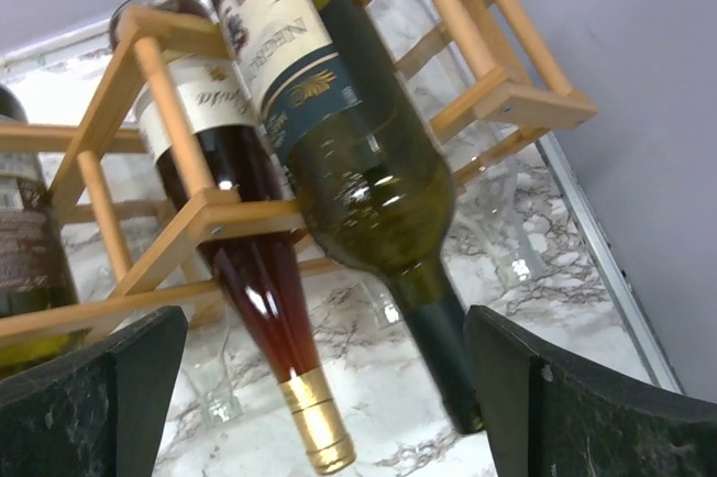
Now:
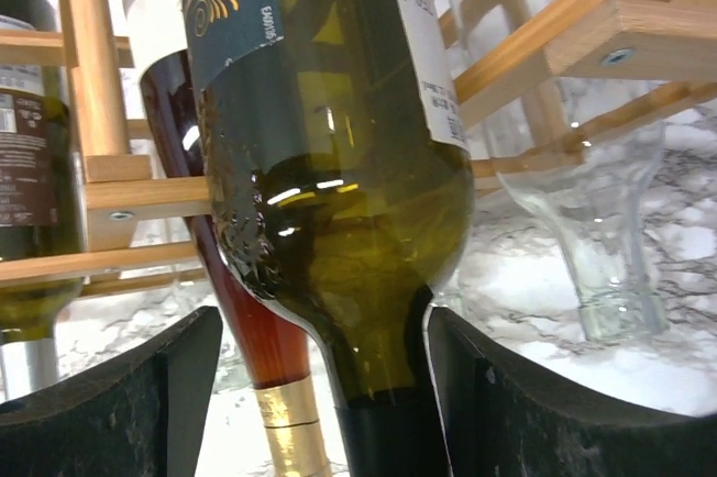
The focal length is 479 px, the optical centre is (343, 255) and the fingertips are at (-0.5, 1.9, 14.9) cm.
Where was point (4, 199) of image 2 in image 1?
[24, 265]
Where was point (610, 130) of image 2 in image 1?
[493, 159]
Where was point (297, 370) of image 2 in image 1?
[311, 362]
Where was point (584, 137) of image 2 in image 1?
[481, 164]
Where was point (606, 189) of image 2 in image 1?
[497, 194]
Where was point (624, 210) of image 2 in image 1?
[507, 206]
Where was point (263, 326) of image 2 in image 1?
[285, 326]
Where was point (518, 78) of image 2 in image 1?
[458, 123]
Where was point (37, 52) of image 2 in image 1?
[52, 141]
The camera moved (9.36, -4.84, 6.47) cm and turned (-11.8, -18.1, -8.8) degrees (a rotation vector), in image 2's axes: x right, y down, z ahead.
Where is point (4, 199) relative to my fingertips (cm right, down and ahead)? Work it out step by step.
In image 1: (24, 265)
Lens distortion: small
With the camera's turn undone = (24, 265) rotated by (11.8, 18.1, 8.8) degrees = (214, 137)
Shift in x = 214 − 4 = 210 px
Pixels from centre = 214 − 343 = -129 px
Depth = (focal length × move right − pixels from centre × move ahead) / shift = (479 × 9.36 − (-129) × 6.47) / 210 = (4483.44 − (-834.63)) / 210 = 5318.07 / 210 = 25.3 cm
Right of the camera ≈ -18.1 cm
Down from the camera ≈ -3.0 cm
Offset = (right, down, depth) − fingertips = (-18.1, -3.0, 25.3) − (-0.5, 1.9, 14.9) = (-17.6, -4.9, 10.4) cm
Is that point where the fingertips would close? no
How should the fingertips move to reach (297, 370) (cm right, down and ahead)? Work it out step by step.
In image 1: (311, 362)
Lens distortion: small
With the camera's turn undone = (311, 362) rotated by (11.8, 18.1, 8.8) degrees = (455, 268)
Shift in x = 455 − 297 = 158 px
Pixels from centre = 455 − 343 = 112 px
Depth = (focal length × move right − pixels from centre × move ahead) / shift = (479 × 9.36 − 112 × 6.47) / 158 = (4483.44 − 724.64) / 158 = 3758.8 / 158 = 23.8 cm
Right of the camera = (x − centre x) × depth / focal length = (297 − 343) × 23.8 / 479 = -2.3 cm
Down from the camera = (y − centre y) × depth / focal length = (370 − 255) × 23.8 / 479 = 5.7 cm
Offset = (right, down, depth) − fingertips = (-2.3, 5.7, 23.8) − (-0.5, 1.9, 14.9) = (-1.8, 3.8, 8.9) cm
Is that point where the fingertips would close? no
